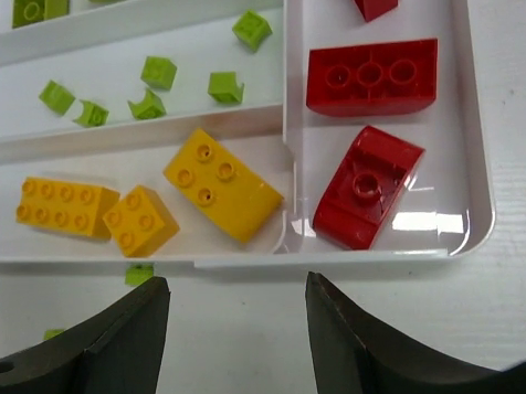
Considering the yellow brick at x=225, y=191 and the tiny green lego at x=40, y=1, which is closer to the gripper's fingertip position?
Options: the tiny green lego | the yellow brick
the yellow brick
Answer right or left: where is the tiny green lego at x=40, y=1 relative to the lime green brick at x=253, y=29 in the photo?
Options: right | left
left
To get the yellow brick at x=225, y=191 to the lime green brick at x=253, y=29, which way does it have to go in the frame: down or up?
Options: up | down
up
